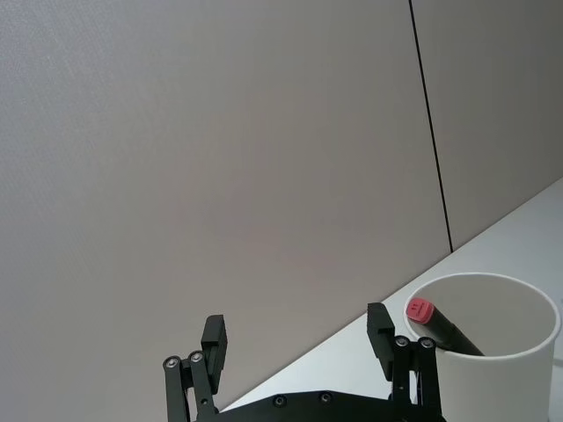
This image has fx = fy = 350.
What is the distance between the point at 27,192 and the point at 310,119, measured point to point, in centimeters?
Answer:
approximately 25.2 centimeters
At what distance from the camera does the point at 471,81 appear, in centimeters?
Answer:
approximately 47.0 centimeters
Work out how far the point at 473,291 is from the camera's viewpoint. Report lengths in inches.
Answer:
approximately 10.0 inches
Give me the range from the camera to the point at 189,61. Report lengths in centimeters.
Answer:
approximately 29.3 centimeters
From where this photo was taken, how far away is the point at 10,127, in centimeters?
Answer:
approximately 24.2 centimeters
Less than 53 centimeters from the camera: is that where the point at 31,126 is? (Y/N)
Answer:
Y
